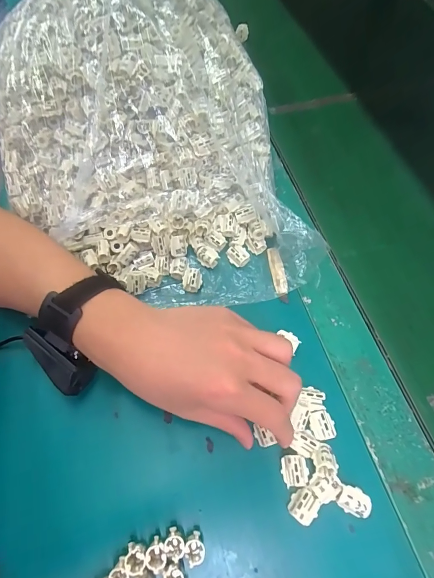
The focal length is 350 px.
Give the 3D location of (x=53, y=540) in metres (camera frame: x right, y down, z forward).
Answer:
(-0.132, 0.200, 0.276)

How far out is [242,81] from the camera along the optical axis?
367 mm

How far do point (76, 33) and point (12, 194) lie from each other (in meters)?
0.169

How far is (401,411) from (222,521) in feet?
0.566

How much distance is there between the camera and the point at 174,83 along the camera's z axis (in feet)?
1.164

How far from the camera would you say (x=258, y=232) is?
0.363 m

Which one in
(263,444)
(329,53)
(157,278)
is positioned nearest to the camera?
(263,444)

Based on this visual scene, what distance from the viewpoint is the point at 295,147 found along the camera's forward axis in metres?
0.483

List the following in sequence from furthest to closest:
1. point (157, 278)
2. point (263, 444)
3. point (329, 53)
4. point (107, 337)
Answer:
point (329, 53), point (157, 278), point (263, 444), point (107, 337)

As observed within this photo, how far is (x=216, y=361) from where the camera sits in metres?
0.236

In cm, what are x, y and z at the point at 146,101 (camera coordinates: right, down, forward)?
(-7.4, -19.7, 35.5)

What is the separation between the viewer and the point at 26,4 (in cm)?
34.6

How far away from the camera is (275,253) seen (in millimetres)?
367

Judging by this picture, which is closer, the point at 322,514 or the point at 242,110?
the point at 322,514

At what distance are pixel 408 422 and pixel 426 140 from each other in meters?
0.374

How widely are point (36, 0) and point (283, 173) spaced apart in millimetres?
325

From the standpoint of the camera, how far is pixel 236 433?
281mm

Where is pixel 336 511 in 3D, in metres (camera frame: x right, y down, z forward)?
(0.089, 0.168, 0.277)

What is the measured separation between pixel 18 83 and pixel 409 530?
514 mm

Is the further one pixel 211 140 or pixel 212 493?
pixel 211 140

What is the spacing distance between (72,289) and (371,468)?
0.278 metres

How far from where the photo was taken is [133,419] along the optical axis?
0.995 ft

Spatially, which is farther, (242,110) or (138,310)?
(242,110)
